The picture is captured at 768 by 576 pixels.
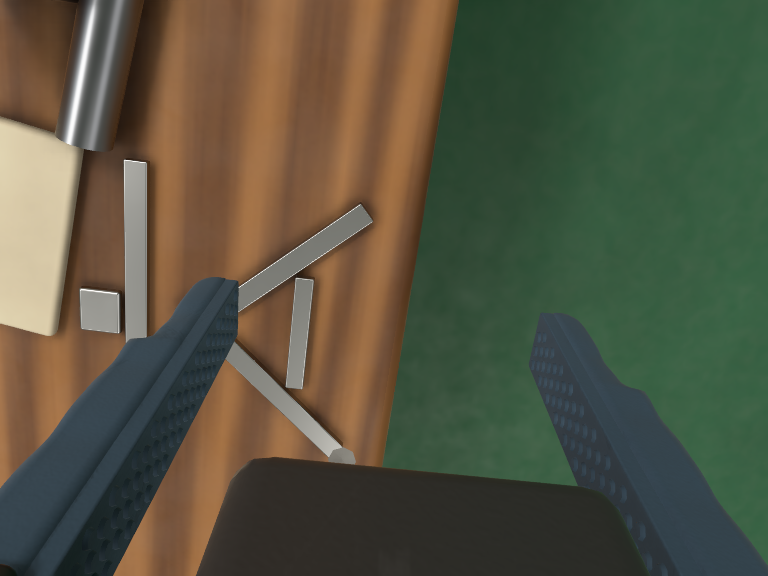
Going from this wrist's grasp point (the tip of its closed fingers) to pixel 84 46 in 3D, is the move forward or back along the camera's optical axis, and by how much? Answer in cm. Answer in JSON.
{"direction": "forward", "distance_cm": 14.7}

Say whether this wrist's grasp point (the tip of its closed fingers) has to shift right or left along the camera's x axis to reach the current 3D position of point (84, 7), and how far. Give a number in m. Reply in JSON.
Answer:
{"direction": "left", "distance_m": 0.152}

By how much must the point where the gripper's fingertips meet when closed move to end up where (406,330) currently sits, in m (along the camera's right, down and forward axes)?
(0.046, 0.079, 1.117)

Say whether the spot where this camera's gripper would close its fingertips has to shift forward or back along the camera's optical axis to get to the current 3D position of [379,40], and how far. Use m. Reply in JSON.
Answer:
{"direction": "forward", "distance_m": 0.175}

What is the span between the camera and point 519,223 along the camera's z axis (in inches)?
47.49

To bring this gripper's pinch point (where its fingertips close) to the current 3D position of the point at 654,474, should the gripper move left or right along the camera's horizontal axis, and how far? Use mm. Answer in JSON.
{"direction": "right", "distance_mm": 45}

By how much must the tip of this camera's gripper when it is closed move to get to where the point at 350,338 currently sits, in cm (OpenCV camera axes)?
(-2.3, 2.4, 24.0)

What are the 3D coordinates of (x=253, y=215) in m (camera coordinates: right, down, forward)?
(-0.080, -0.045, 0.378)

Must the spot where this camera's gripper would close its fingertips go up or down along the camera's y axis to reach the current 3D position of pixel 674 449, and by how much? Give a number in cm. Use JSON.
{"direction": "down", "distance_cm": 2.0}

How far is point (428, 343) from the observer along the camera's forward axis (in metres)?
1.296

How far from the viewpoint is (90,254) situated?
0.385m

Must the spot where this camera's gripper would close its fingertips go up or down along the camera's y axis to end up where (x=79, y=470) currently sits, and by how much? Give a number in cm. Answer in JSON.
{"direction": "down", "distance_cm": 1.7}

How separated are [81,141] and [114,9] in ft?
0.232

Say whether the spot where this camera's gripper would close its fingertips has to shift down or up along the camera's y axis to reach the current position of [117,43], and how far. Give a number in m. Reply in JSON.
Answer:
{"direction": "up", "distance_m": 0.137}

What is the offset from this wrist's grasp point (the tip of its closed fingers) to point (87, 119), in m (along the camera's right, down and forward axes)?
(-0.159, -0.100, 0.160)

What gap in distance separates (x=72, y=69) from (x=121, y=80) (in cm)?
2.4

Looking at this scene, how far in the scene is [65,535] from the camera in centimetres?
8.0

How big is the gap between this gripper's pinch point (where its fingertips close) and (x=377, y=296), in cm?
22.9

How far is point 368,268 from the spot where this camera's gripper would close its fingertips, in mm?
224
